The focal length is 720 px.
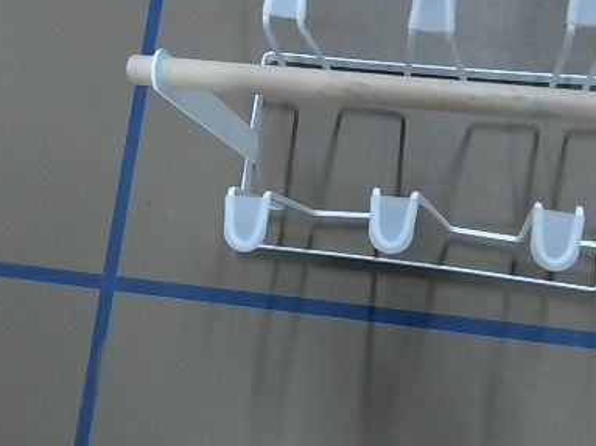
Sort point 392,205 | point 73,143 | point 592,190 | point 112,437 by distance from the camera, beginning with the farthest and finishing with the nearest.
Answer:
point 73,143
point 112,437
point 592,190
point 392,205

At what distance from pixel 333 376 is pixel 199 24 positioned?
0.260m

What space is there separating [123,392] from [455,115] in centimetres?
28.3

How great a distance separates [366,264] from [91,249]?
191mm

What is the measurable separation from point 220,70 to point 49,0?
0.286 meters

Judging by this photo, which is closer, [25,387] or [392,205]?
[392,205]

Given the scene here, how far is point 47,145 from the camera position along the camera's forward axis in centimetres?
51.9

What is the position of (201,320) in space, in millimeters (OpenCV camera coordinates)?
(-63, 64, 481)

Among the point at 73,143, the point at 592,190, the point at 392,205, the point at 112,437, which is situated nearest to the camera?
the point at 392,205

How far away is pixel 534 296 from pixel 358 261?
0.110 m

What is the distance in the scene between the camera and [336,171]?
47.3 cm

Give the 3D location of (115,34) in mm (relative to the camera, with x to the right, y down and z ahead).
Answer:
(-131, -136, 519)

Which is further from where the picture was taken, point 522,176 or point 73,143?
point 73,143

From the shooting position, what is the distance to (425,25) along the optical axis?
1.029ft

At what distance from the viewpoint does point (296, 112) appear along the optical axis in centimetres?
48.2

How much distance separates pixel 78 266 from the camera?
0.503 m

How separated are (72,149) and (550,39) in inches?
13.20

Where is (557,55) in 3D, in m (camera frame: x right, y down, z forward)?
(0.167, -0.108, 0.452)

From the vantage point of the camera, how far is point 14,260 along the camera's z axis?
0.514m

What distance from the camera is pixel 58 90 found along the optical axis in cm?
52.3

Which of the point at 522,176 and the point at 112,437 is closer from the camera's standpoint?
the point at 522,176

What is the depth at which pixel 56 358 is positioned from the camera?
1.635 feet

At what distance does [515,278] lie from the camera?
1.436 feet
